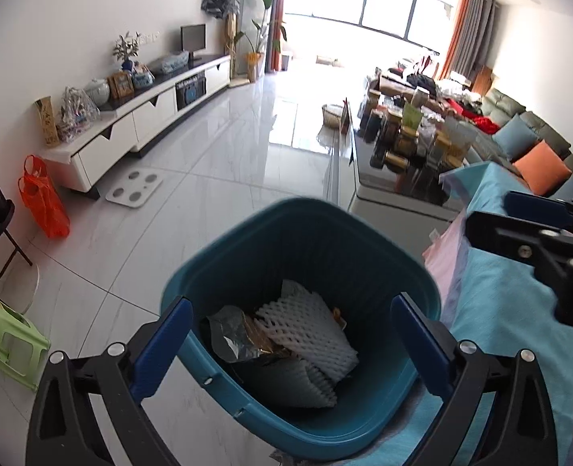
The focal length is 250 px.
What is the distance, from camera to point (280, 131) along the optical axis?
5.782 feet

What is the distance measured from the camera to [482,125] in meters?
1.650

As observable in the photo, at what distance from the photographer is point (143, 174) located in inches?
49.11

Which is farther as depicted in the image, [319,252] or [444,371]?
[319,252]

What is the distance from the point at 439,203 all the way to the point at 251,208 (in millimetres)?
825

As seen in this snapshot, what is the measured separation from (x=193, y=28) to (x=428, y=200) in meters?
2.491

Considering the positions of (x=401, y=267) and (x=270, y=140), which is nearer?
(x=401, y=267)

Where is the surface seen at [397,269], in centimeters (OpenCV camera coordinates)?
(11.2, 3.7, 23.2)

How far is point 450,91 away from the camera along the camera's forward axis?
2.019m

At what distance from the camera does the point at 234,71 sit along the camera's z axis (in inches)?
98.73

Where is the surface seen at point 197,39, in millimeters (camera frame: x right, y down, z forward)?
(-904, -1927, 1793)

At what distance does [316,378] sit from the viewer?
22.7 centimetres

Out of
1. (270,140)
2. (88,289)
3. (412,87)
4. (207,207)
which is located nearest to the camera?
(88,289)

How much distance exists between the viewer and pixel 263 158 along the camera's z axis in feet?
4.871

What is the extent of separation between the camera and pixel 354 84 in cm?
309.6

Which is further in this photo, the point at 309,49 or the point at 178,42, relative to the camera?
the point at 309,49

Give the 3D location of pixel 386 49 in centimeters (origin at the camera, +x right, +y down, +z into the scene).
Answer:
(185.1, -340.4, 337.0)

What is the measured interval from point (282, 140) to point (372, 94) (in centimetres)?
76.4

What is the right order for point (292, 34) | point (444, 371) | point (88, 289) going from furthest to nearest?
point (292, 34), point (88, 289), point (444, 371)

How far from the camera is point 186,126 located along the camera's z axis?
66.82 inches

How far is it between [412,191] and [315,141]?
1128mm

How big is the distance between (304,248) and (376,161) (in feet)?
2.330

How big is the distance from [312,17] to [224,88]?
9.139 ft
